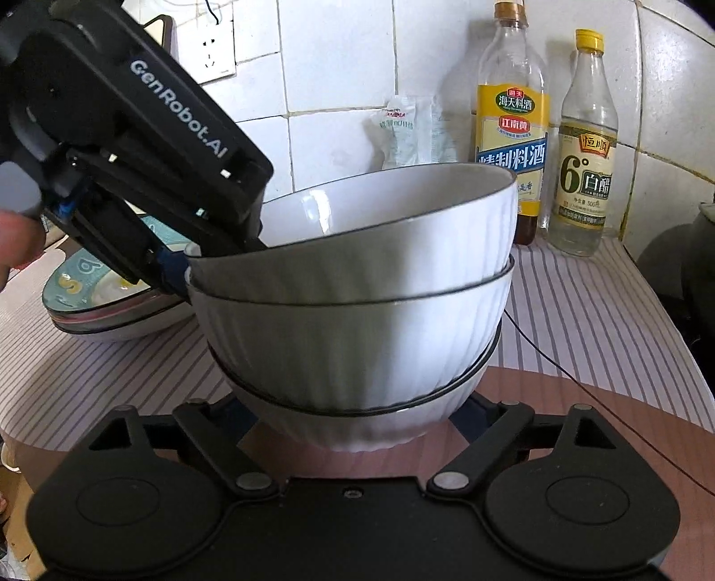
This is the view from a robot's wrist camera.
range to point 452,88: 11.7 in
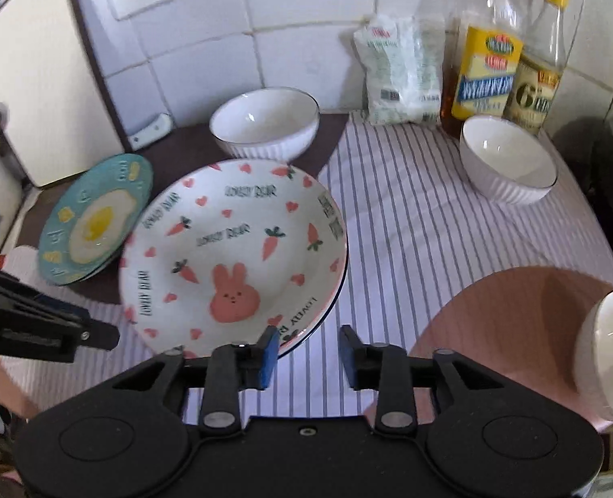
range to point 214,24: 10.9 in
